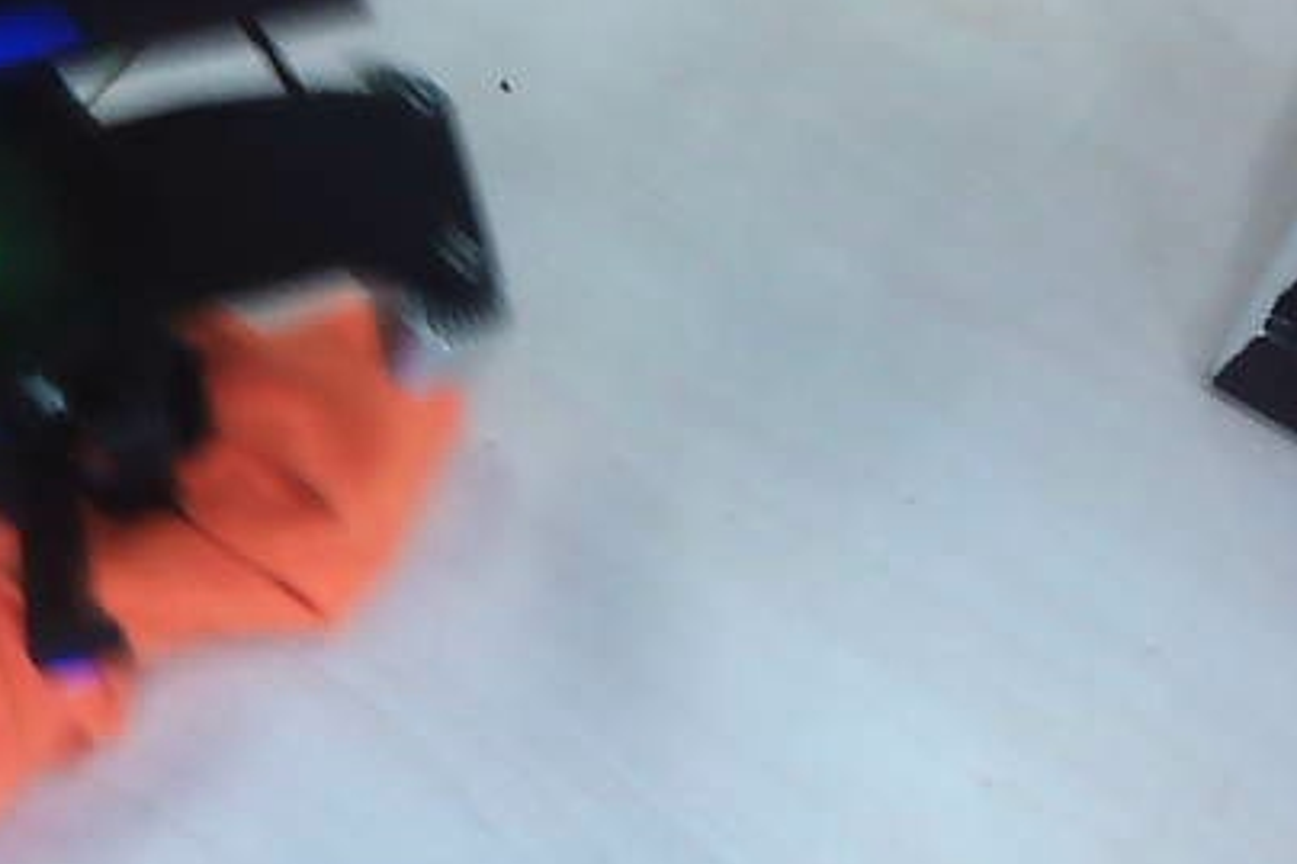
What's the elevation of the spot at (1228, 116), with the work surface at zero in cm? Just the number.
0.0

